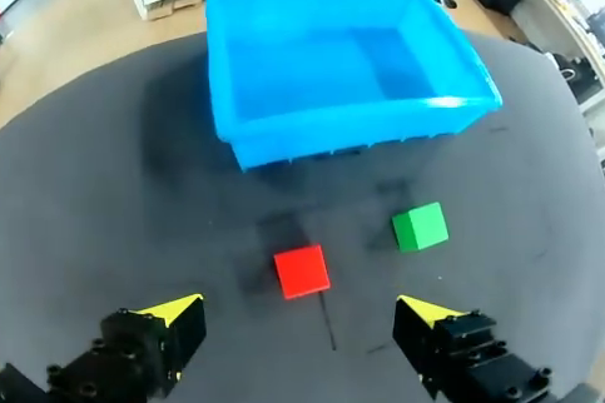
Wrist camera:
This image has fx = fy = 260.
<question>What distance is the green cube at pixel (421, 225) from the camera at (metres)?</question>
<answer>0.174 metres</answer>
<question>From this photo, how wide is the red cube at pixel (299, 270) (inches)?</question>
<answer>1.2 inches</answer>
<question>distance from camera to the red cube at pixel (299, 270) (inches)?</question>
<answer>6.4 inches</answer>
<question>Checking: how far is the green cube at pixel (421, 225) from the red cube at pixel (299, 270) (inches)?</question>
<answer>3.6 inches</answer>
